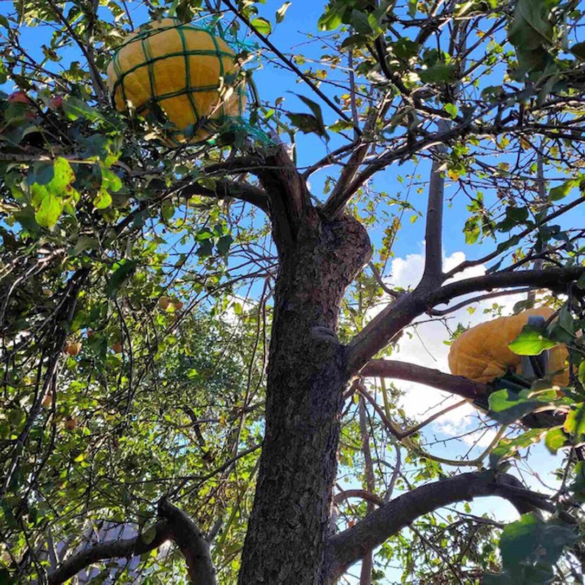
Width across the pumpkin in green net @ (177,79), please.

0.26 m

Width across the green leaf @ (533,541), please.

0.06 m

